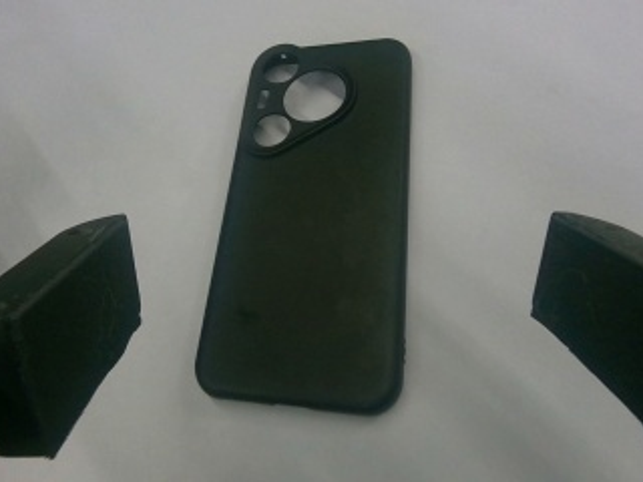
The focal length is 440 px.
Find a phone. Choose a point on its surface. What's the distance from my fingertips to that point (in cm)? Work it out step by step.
Where the fingertips would meet: at (339, 266), depth ≈ 11.2 cm
Phone: at (306, 227), depth ≈ 17.6 cm
Forward = object depth - fingertip depth = 17.6 - 11.2 = 6.4 cm
Right of the fingertips ≈ -0.8 cm
Down from the fingertips ≈ -1.2 cm
Distance = √(forward² + right² + down²) = √(6.4² + (-0.8)² + (-1.2)²) = 6.6 cm
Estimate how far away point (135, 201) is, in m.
0.21
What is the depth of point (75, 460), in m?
0.17
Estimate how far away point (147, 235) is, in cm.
20.6
